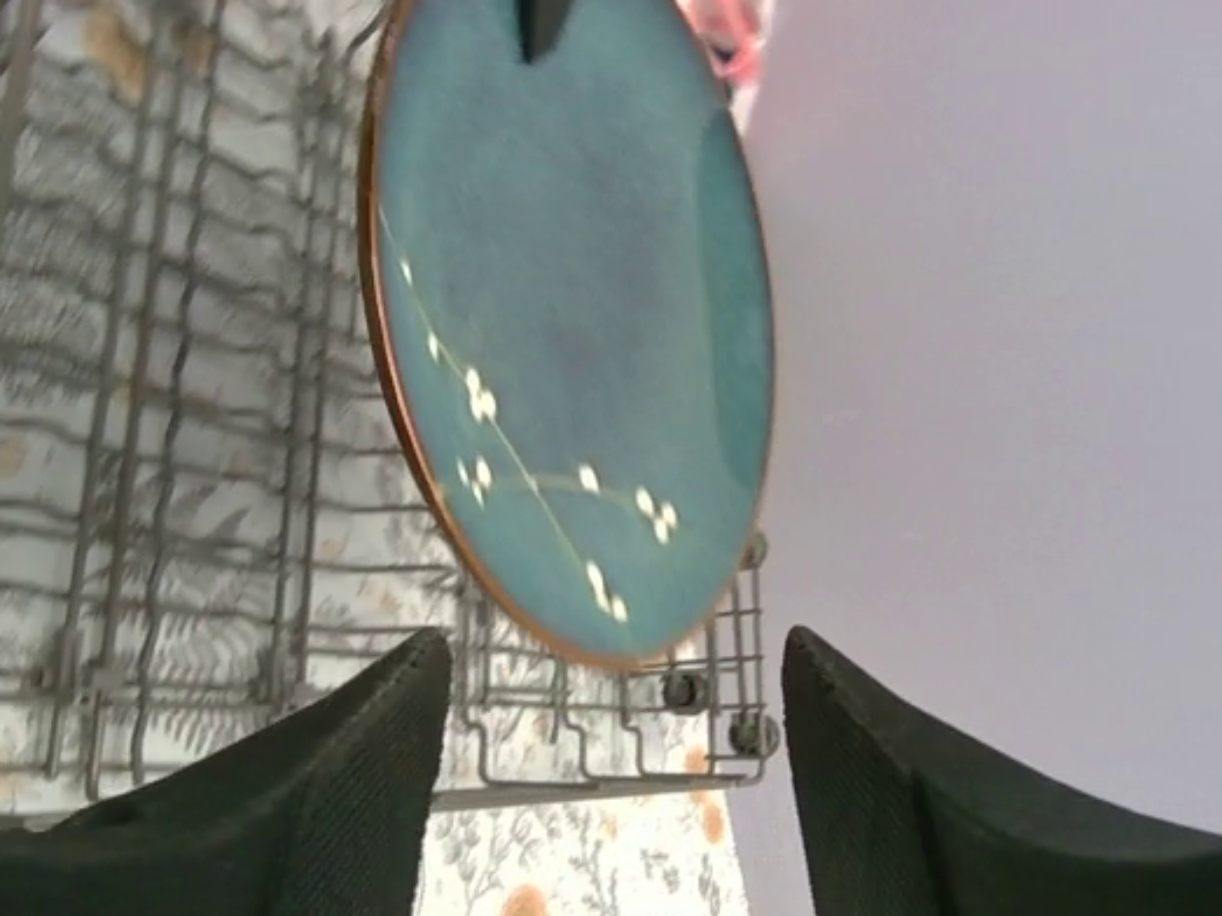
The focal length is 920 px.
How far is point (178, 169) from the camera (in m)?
0.388
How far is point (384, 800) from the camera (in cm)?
10.7
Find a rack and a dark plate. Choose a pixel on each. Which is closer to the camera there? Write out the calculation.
Rack: at (157, 529), depth ≈ 36.0 cm
Dark plate: at (566, 262), depth ≈ 25.8 cm
Depths: 25.8 < 36.0
Closer: dark plate
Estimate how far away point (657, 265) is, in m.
0.296
